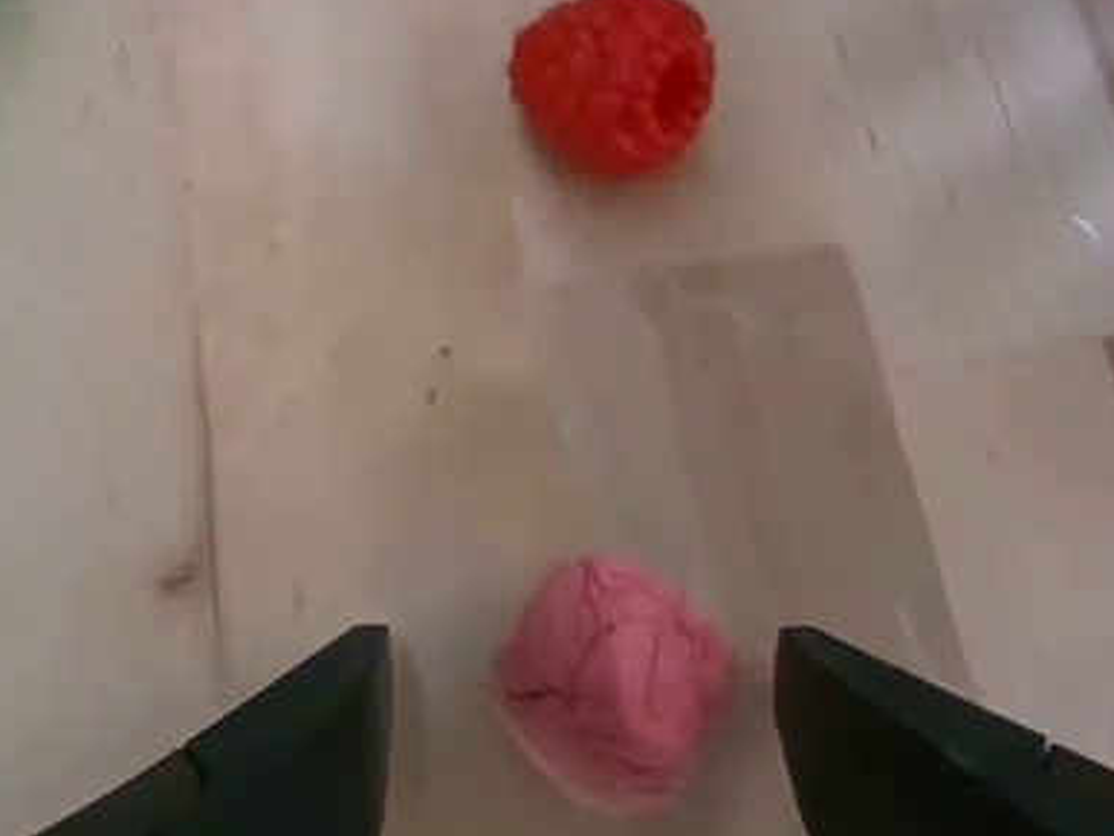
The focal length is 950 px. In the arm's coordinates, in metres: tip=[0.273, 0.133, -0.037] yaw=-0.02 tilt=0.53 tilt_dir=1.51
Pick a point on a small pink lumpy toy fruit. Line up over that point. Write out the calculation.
Small pink lumpy toy fruit: pixel (609, 684)
Spot straight below the gripper: (612, 667)
Gap right in the image ≈ -0.002 m
Gap up in the image ≈ -0.002 m
Image right, in the arm's axes = (cos(yaw), sin(yaw)) = (cos(-0.02), sin(-0.02)) = (1.000, -0.020)
Image up, in the arm's axes = (-sin(yaw), cos(yaw)) = (0.020, 1.000)
Move = gap right * image right + gap up * image up = -0.002 * (1.000, -0.020) + (-0.002) * (0.020, 1.000) = (-0.002, -0.002) m
Goal = tip + move = (0.273, 0.133) + (-0.002, -0.002) = (0.271, 0.131) m
Length of the move = sqrt((-0.002)^2 + (-0.002)^2) = 0.003 m
Lined up to begin with (within 0.02 m)? 0.003 < 0.02, so yes
